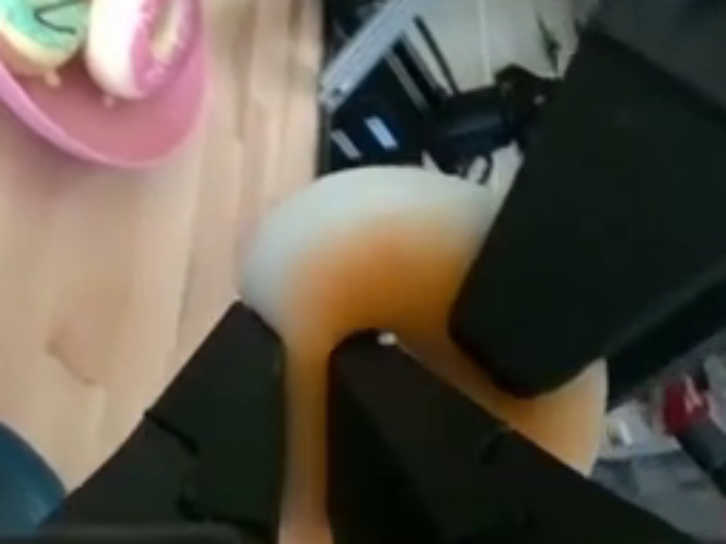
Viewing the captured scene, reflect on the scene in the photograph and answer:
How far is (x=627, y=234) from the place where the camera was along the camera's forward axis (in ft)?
0.35

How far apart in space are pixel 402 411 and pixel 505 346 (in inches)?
1.23

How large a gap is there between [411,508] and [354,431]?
0.01 metres

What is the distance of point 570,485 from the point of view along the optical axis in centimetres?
7.1

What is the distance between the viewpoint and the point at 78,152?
402 mm

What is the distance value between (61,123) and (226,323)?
343 millimetres

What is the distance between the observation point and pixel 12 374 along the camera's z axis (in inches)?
14.92

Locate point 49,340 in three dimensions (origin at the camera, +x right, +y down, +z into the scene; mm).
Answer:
(-142, 31, 405)

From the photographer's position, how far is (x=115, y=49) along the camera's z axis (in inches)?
16.61

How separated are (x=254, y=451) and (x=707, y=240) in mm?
60

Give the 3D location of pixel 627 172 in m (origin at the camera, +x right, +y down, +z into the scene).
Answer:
(0.029, -0.011, 0.107)

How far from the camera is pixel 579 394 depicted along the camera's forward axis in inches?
4.43

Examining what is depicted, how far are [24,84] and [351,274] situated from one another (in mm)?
335

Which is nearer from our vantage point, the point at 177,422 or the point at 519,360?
the point at 177,422

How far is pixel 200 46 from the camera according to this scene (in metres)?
0.52

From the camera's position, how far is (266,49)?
68.4cm

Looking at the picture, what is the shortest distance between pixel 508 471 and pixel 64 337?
1.223ft

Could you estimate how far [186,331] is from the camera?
0.50 meters

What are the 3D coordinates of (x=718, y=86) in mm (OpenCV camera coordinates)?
(37, -20, 103)
